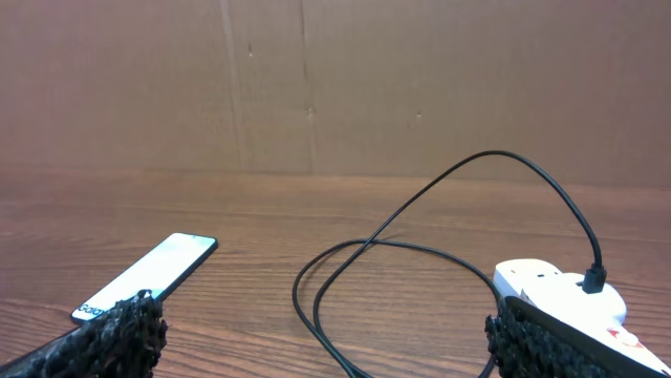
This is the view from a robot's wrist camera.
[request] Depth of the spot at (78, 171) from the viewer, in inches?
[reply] Approx. 29.3 inches
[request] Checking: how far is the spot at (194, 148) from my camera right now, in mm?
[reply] Approx. 695 millimeters
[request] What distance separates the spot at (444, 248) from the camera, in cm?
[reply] Approx. 42.6 centimeters
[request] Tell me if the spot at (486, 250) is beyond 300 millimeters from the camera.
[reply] Yep
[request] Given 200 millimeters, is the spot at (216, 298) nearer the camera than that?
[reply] Nope
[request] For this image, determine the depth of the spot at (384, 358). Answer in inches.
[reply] Approx. 11.4 inches
